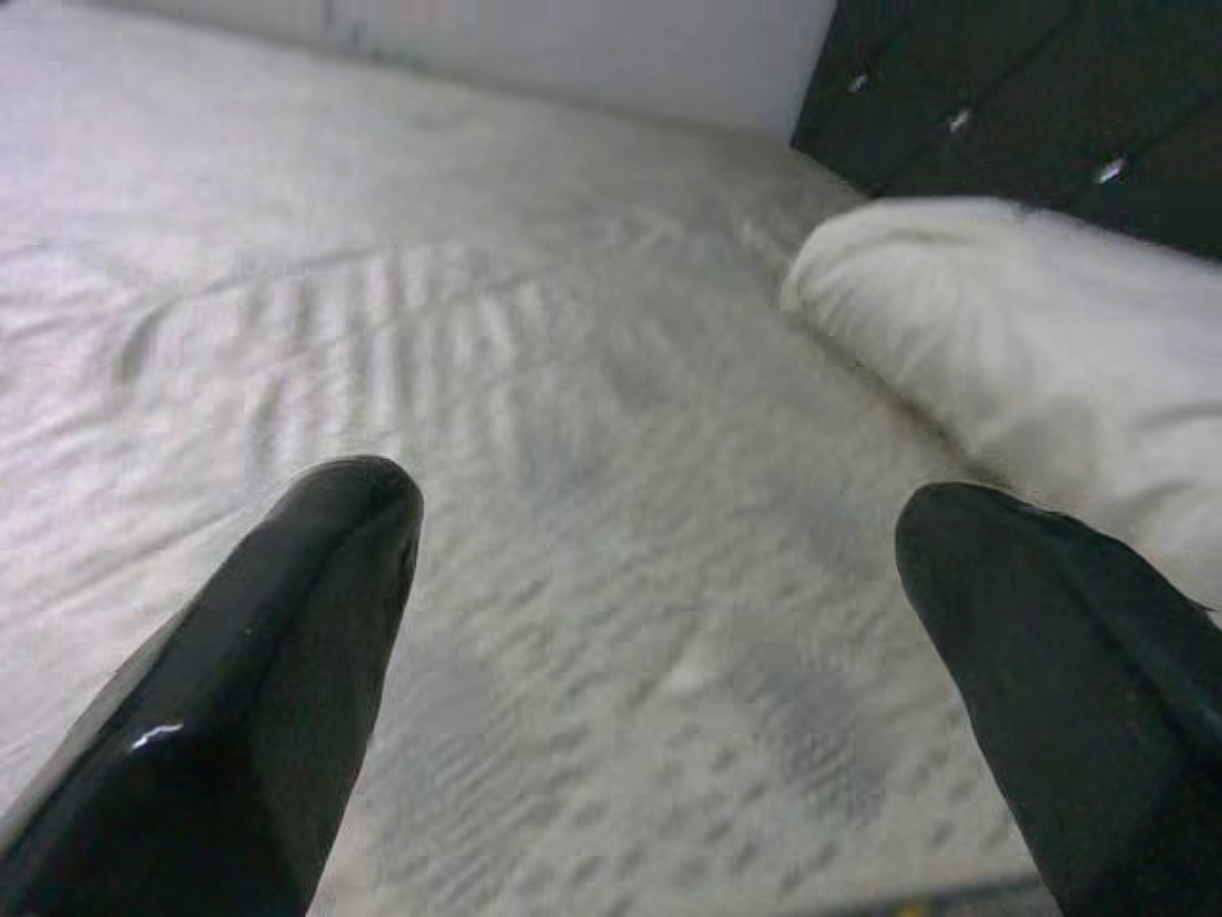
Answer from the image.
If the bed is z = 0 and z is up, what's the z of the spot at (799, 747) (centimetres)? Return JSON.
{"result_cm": 0.0}
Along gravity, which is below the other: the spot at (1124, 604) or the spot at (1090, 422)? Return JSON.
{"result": "spot at (1090, 422)"}
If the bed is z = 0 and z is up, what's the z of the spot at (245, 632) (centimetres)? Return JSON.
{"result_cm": 20.8}
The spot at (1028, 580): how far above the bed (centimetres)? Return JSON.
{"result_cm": 21.9}
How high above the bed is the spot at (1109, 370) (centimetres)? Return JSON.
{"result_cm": 11.8}
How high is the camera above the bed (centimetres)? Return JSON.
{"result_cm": 26.1}
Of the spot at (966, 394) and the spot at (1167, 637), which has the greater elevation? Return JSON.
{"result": "spot at (1167, 637)"}
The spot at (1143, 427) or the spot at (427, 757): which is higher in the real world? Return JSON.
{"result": "spot at (1143, 427)"}
